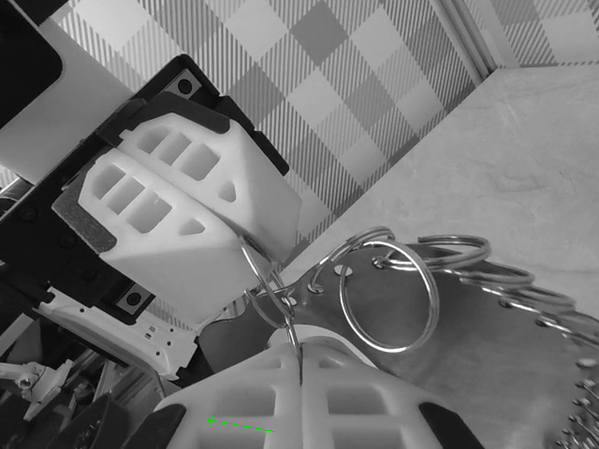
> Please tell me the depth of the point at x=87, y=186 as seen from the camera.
roughly 10.8 centimeters
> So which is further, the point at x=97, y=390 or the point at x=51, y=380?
the point at x=51, y=380
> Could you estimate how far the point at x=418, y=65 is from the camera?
roughly 78.6 centimeters
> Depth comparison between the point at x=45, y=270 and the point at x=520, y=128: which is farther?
the point at x=520, y=128
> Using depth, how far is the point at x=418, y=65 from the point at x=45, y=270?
roughly 83.0 centimeters
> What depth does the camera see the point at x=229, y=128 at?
roughly 10.1 centimeters
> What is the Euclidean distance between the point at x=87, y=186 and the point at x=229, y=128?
roughly 4.6 centimeters
